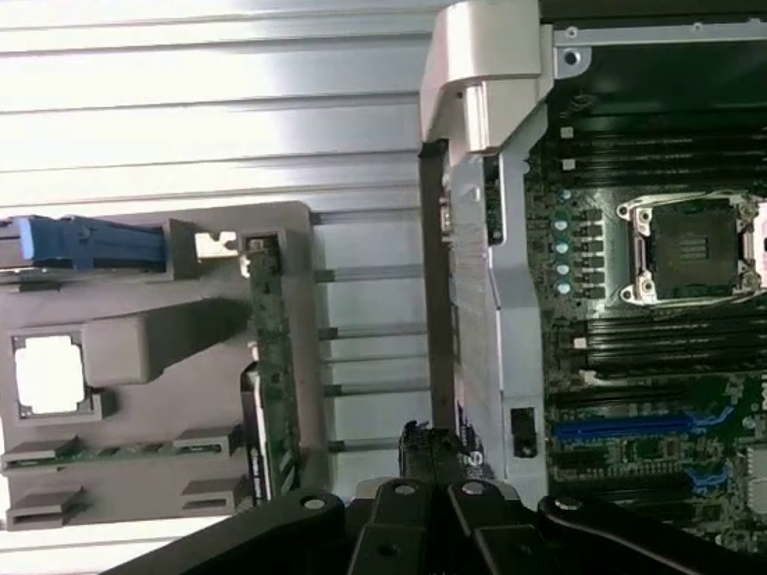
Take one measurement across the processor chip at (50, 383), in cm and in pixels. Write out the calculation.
Actual size ≈ 5.0 cm
Endpoints: (47, 337), (52, 413)
Size in the image = √((52 − 47)² + (413 − 337)²) = 76 px
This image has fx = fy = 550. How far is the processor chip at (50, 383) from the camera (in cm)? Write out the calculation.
Depth = focal length × actual size ÷ size in the image = 550 × 5.0 ÷ 76 = 36.2 cm
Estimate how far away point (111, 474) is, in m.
0.370
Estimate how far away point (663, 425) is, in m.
0.365
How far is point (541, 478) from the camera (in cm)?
21.6
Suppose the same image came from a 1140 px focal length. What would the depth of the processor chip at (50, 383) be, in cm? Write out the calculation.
Depth = focal length × actual size ÷ size in the image = 1140 × 5.0 ÷ 76 = 75.0 cm
